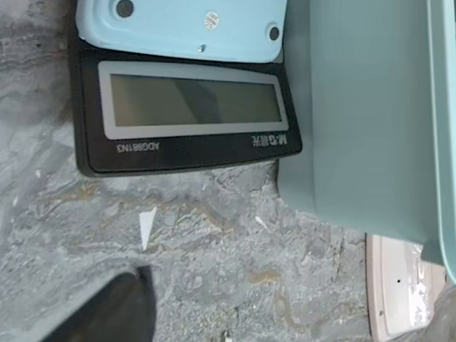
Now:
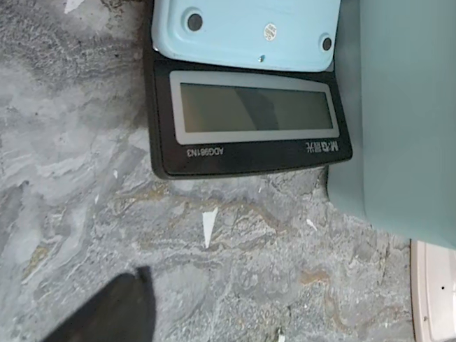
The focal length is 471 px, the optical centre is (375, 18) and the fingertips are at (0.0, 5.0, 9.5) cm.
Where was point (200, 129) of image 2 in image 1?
[133, 122]
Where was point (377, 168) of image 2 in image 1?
[328, 162]
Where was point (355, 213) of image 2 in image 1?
[307, 209]
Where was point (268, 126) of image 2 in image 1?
[211, 119]
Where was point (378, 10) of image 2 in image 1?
[328, 0]
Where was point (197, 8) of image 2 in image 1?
out of view
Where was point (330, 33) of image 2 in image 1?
[278, 23]
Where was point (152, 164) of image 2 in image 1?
[77, 161]
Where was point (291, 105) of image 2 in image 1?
[236, 98]
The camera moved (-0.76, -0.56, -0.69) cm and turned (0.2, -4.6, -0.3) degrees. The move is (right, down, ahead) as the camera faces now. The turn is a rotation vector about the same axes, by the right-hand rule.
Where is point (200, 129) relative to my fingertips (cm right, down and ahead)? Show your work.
Same point in image 1: (133, 122)
Lens distortion: small
With the camera's turn undone = (133, 122) rotated by (-0.2, 4.6, 0.3) degrees = (178, 119)
Shift in x = 178 − 200 = -22 px
Pixels from centre = 178 − 375 = -197 px
Depth = (focal length × move right − pixels from centre × move ahead) ÷ shift = (471 × (-0.76) − (-197) × (-0.69)) ÷ (-22) = (-357.96 − 135.93) ÷ (-22) = -493.89 ÷ (-22) = 22.4 cm
Right of the camera ≈ -8.3 cm
Down from the camera ≈ 4.9 cm
Offset = (right, down, depth) − fingertips = (-8.3, 4.9, 22.4) − (0.0, 5.0, 9.5) = (-8.3, -0.1, 12.9) cm
If I closed now, would that point be between the fingertips? no
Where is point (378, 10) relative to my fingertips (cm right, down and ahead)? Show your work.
Same point in image 1: (328, 0)
Lens distortion: small
With the camera's turn undone = (328, 0) rotated by (-0.2, 4.6, 0.3) degrees = (366, 2)
Shift in x = 366 − 378 = -12 px
Pixels from centre = 366 − 375 = -9 px
Depth = (focal length × move right − pixels from centre × move ahead) ÷ shift = (471 × (-0.76) − (-9) × (-0.69)) ÷ (-12) = (-357.96 − 6.21) ÷ (-12) = -364.17 ÷ (-12) = 30.3 cm
Right of the camera = (x − centre x) × depth ÷ focal length = (378 − 375) × 30.3 ÷ 471 = 0.2 cm
Down from the camera = (y − centre y) × depth ÷ focal length = (10 − 18) × 30.3 ÷ 471 = -0.5 cm
Offset = (right, down, depth) − fingertips = (0.2, -0.5, 30.3) − (0.0, 5.0, 9.5) = (0.2, -5.5, 20.8) cm
If I closed now, would that point be between the fingertips? no
